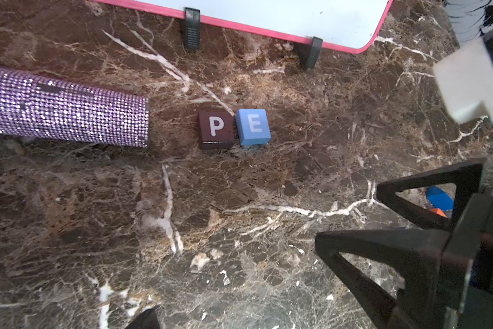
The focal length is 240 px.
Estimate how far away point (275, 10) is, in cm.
24.3
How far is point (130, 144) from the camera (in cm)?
17.9
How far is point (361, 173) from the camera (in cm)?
29.7
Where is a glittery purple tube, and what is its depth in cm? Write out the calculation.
Position in the image: (44, 107)
Endpoints: (42, 137), (47, 78)
Apparent span = sqrt((47 - 42)^2 + (137 - 78)^2) = 59 px
Actual span: about 3.6 cm
Distance = focal length * actual span / apparent span = 240 * 3.6 / 59 = 14.6 cm
